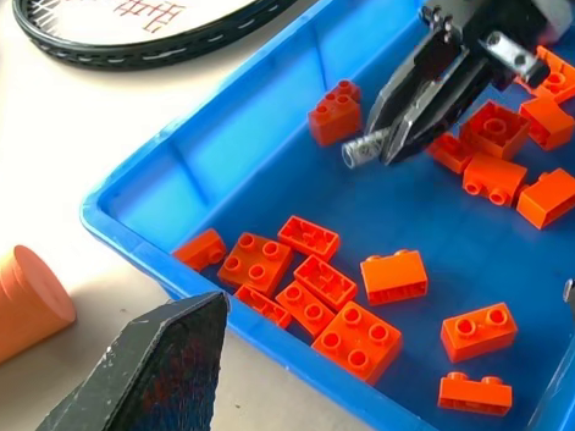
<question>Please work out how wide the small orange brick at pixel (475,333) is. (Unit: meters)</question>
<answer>0.02 m</answer>
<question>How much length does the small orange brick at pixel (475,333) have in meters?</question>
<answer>0.03 m</answer>
